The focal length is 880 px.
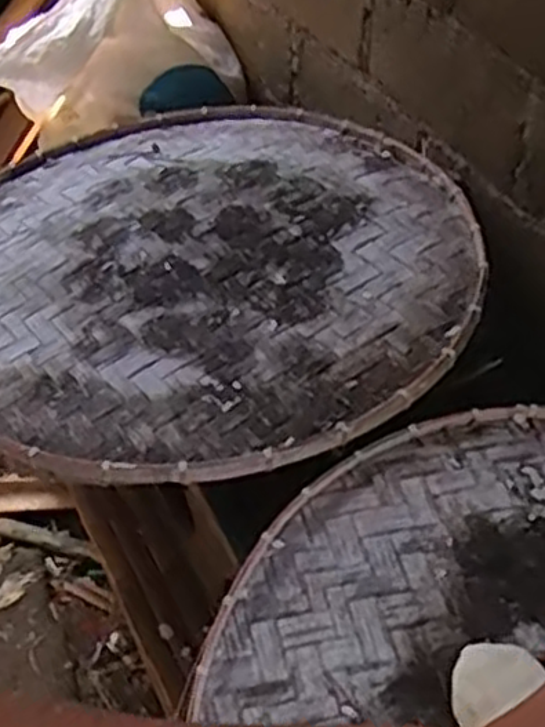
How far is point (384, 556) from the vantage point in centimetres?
81.8

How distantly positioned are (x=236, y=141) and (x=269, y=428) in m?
0.52

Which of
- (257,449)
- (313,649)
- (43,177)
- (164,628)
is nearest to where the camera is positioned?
(313,649)

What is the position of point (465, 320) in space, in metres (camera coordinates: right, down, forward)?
(0.205, -0.047, 0.965)

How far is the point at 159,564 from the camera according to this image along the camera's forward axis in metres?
1.08

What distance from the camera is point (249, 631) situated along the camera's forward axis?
0.77m

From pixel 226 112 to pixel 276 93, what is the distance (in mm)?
224

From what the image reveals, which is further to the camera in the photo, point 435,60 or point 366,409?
point 435,60

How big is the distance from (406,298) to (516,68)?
0.31 meters

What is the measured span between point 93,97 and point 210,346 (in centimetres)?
66.9

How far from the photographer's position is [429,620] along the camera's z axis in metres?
0.79

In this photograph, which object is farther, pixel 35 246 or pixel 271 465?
pixel 35 246

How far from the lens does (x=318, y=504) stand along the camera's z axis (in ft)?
2.75

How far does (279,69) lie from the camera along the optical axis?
1461 mm

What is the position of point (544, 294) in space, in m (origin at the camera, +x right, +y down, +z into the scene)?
(0.349, -0.092, 1.175)

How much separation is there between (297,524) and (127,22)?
34.82 inches

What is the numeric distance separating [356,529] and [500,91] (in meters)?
0.57

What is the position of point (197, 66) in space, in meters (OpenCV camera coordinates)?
(-0.123, -0.491, 1.411)

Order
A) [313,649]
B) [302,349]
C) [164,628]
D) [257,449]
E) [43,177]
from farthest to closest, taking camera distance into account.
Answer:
1. [43,177]
2. [164,628]
3. [302,349]
4. [257,449]
5. [313,649]

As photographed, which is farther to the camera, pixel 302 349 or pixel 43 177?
pixel 43 177

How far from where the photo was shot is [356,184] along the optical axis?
3.722 feet

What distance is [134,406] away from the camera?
2.913 ft

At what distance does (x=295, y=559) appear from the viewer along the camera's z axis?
80.7cm
